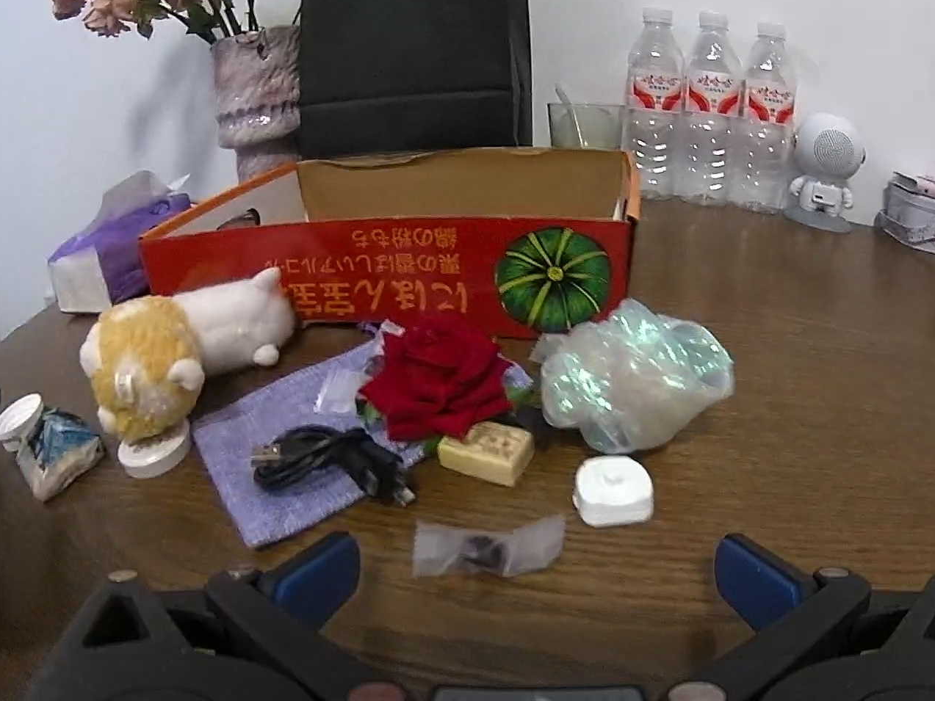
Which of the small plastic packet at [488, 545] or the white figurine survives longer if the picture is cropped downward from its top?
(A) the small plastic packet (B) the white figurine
A
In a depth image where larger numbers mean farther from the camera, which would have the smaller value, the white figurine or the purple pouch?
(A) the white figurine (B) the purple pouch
B
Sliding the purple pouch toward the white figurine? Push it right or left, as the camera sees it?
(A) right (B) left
A
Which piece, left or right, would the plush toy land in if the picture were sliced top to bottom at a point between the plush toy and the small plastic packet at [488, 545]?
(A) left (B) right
A
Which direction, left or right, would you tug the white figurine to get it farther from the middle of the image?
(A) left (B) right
B
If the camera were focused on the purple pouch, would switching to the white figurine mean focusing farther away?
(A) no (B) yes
B
